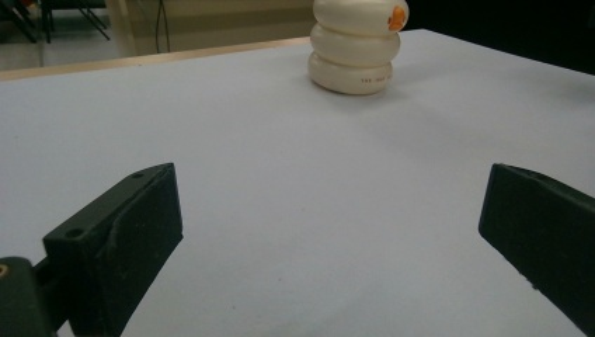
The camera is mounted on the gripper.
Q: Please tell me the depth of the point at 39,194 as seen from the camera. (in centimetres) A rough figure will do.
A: Around 19 cm.
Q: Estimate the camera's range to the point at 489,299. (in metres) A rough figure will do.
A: Around 0.16 m.
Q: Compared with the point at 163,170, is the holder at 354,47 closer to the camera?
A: No.
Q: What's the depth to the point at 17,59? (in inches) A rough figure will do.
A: Around 85 in.
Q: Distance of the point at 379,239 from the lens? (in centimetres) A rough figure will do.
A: Around 18 cm.
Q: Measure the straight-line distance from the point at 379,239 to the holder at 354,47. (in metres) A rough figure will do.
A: Around 0.21 m.
